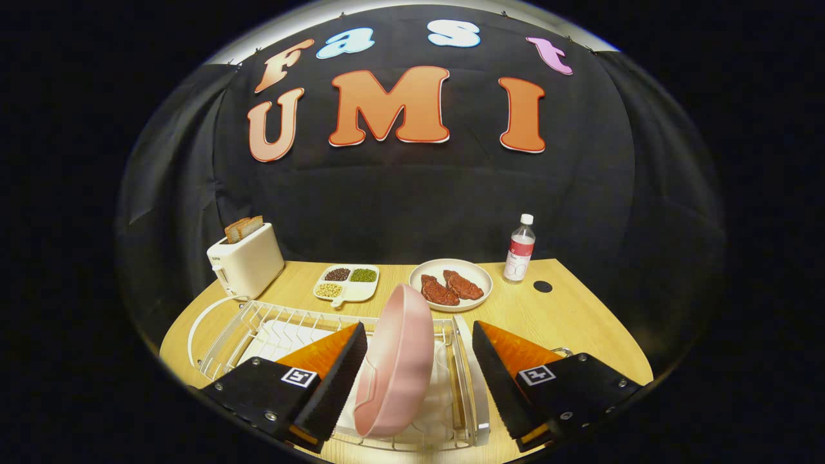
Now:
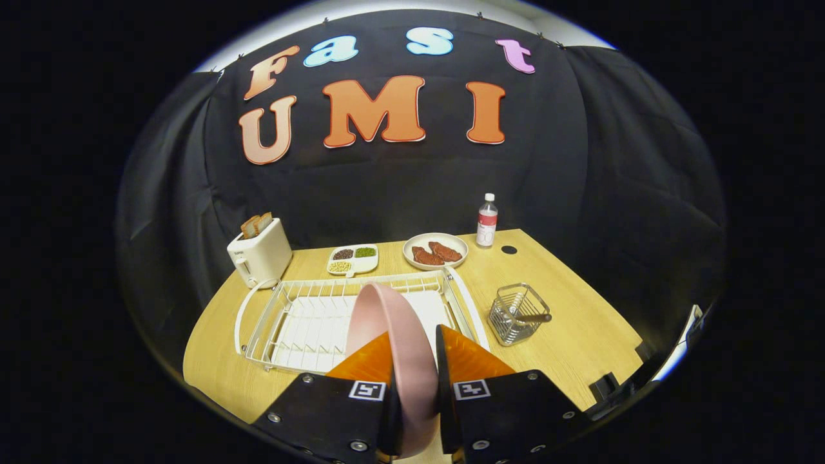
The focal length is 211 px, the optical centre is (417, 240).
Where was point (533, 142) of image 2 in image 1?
[576, 154]
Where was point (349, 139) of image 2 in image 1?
[358, 137]
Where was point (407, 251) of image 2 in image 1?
[414, 279]
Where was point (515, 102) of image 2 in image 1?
[555, 104]
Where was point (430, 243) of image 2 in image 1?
[446, 273]
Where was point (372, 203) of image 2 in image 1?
[381, 215]
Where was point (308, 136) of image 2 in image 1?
[313, 133]
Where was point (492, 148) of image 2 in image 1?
[530, 158]
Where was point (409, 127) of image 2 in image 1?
[430, 126]
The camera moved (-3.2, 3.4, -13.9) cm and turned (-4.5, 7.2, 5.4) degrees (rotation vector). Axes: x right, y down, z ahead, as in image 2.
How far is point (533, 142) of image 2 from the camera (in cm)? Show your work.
In image 1: (576, 154)
Lens distortion: too large to triangulate
Estimated depth ~ 65.1 cm
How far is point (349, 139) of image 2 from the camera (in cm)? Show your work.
In image 1: (358, 137)
Lens distortion: too large to triangulate
Estimated depth ~ 59.0 cm
